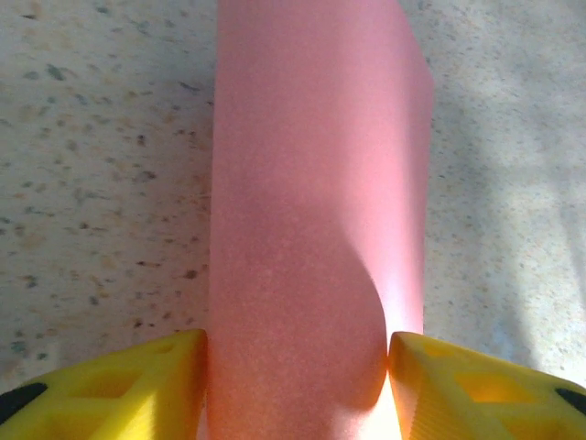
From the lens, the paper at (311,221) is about 0.082 m away.
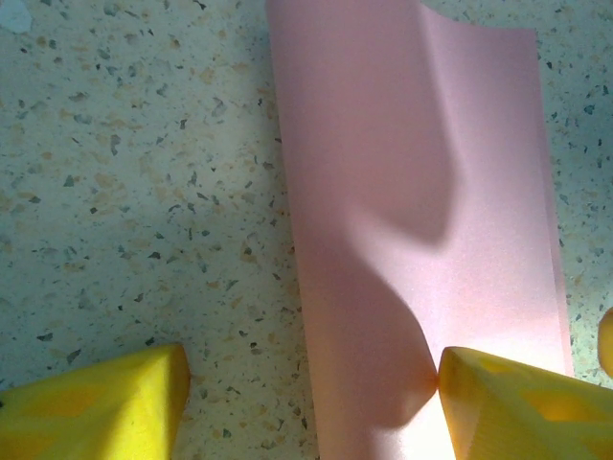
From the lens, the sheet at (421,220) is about 0.101 m away.
